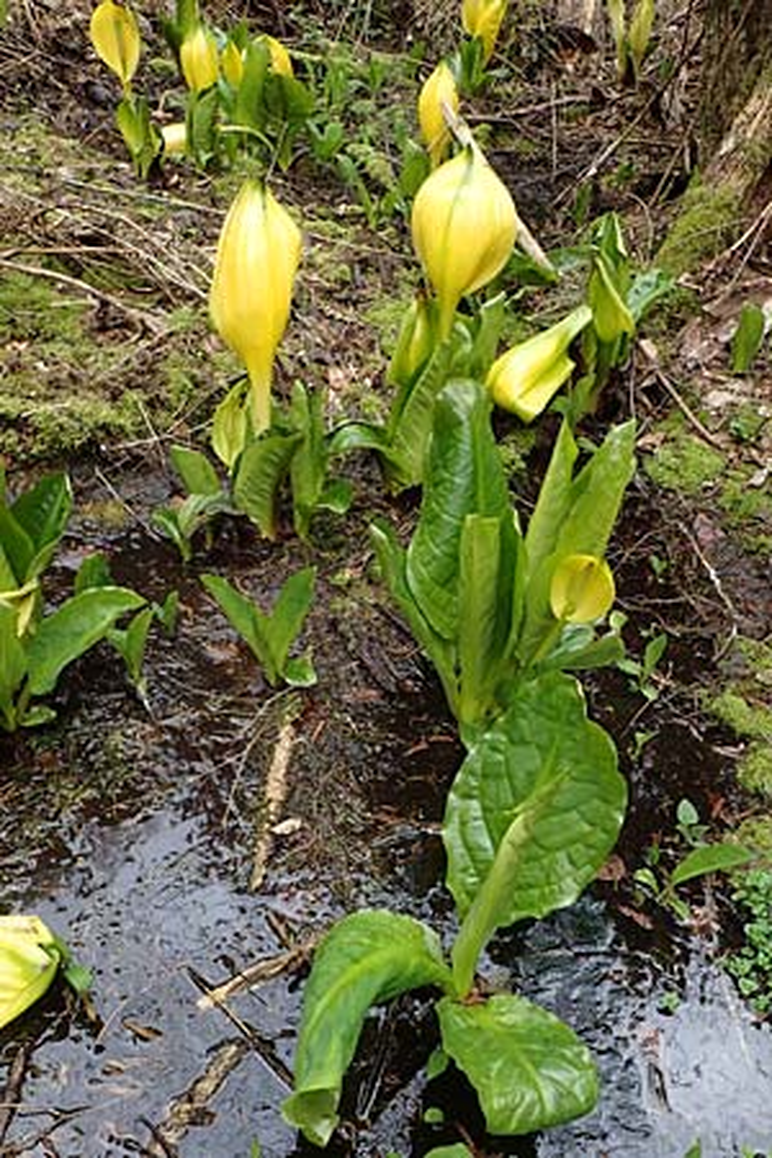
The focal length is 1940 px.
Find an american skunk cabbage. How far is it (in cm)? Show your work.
Position in the image: (256, 286)
Opposite edges: (256, 181), (256, 431)
Size in the image = 431 − 181 = 250 px
True size ≈ 23.0 cm
Depth = focal length × true size ÷ size in the image = 1940 × 23.0 ÷ 250 = 178.5 cm
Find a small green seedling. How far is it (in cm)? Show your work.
Position in the image: (271, 626)
Opposite edges: (214, 575), (312, 683)
Size in the image = √((312 − 214)² + (683 − 575)²) = 146 px
True size ≈ 13.0 cm
Depth = focal length × true size ÷ size in the image = 1940 × 13.0 ÷ 146 = 172.7 cm
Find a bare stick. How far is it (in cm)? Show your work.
Position in the image: (271, 801)
Opposite edges: (253, 891), (289, 721)
Size in the image = √((289 − 253)² + (891 − 721)²) = 174 px
True size ≈ 15.2 cm
Depth = focal length × true size ÷ size in the image = 1940 × 15.2 ÷ 174 = 169.5 cm
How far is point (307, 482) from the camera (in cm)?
193.6
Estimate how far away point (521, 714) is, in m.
1.484
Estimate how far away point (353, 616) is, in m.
1.900
